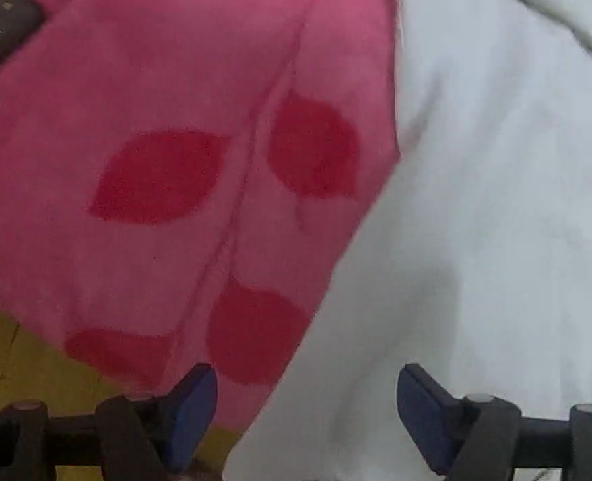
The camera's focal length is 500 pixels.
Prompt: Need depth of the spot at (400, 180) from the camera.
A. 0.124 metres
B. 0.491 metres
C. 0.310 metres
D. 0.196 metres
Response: D

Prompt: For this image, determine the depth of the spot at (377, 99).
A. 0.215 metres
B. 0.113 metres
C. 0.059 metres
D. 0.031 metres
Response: A

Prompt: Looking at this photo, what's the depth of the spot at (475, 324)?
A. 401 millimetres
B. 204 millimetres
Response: B

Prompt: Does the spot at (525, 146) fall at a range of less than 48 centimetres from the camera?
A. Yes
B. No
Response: A

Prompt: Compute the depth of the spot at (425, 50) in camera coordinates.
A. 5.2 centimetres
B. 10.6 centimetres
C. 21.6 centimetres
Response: C

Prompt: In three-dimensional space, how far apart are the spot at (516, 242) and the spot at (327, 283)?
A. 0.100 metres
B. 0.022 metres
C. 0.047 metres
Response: A

